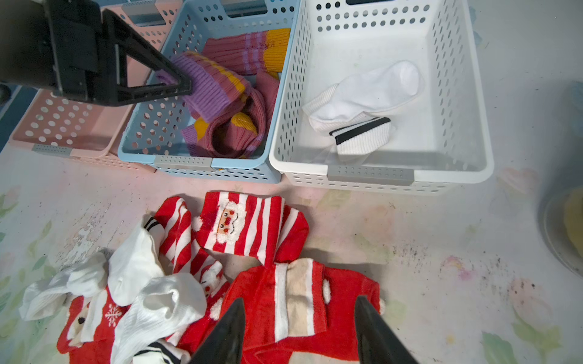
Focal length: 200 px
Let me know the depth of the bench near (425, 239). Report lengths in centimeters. 24.8 cm
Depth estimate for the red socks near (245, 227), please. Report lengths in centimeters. 28.0 cm
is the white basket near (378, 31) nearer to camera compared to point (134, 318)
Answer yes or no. no
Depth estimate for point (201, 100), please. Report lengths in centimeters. 26.0 cm
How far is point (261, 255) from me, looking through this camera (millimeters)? 247 mm
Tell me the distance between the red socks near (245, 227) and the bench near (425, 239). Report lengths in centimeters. 22.8 cm
